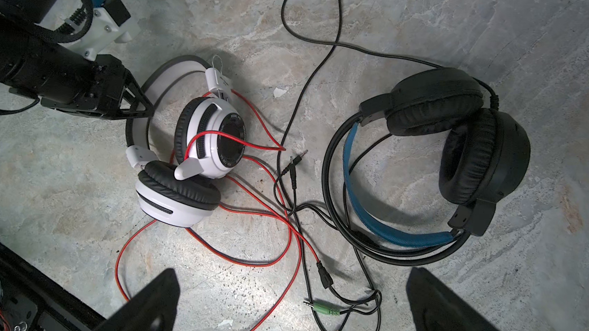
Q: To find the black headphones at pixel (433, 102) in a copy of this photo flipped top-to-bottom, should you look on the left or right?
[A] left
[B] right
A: B
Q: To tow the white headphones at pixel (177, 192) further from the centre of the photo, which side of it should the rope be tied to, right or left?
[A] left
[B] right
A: A
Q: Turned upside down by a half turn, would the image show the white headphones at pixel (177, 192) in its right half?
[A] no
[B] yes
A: B
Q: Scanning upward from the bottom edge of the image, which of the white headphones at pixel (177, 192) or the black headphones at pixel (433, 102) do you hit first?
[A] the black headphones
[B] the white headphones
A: B
